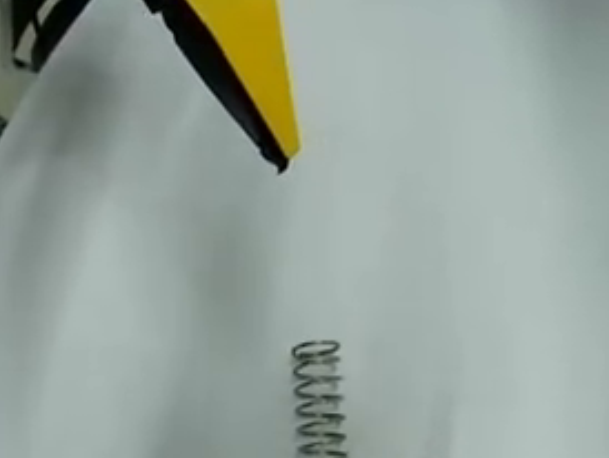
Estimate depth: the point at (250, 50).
approximately 9.0 cm
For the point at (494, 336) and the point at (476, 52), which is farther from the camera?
the point at (476, 52)
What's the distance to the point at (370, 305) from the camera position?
approximately 16.0 cm
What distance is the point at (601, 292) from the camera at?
approximately 16.7 cm
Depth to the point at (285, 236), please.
approximately 17.1 cm
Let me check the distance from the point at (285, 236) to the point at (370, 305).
approximately 3.9 cm
